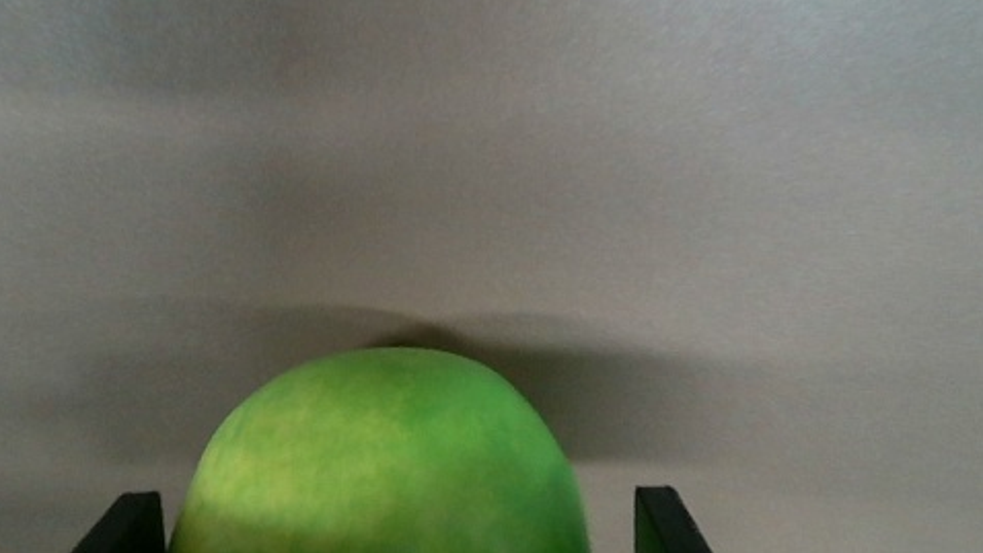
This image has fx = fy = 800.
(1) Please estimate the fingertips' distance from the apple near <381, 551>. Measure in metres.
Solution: 0.04 m
